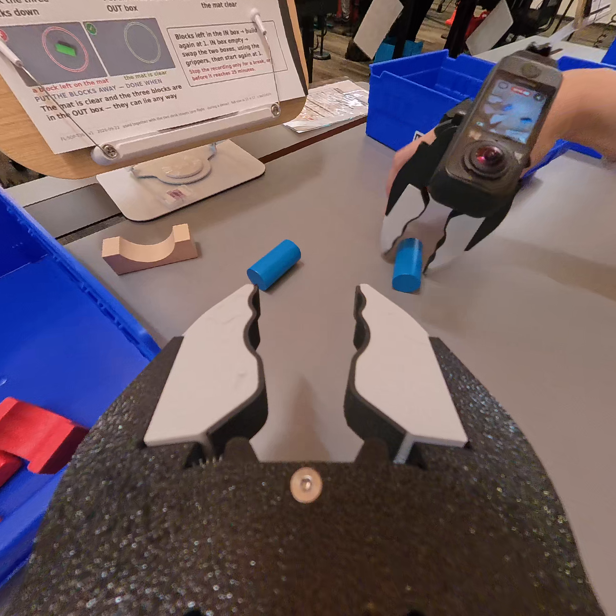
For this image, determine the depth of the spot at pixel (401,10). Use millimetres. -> About 2435 mm.
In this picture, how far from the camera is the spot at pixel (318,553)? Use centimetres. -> About 4.1 cm.
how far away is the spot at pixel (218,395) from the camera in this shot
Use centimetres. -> About 7.1 cm.
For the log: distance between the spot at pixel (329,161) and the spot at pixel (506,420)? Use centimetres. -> About 48.6 cm.
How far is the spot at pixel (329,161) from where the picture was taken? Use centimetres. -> About 45.7 cm.
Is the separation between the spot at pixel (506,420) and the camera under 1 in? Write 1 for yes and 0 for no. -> 0
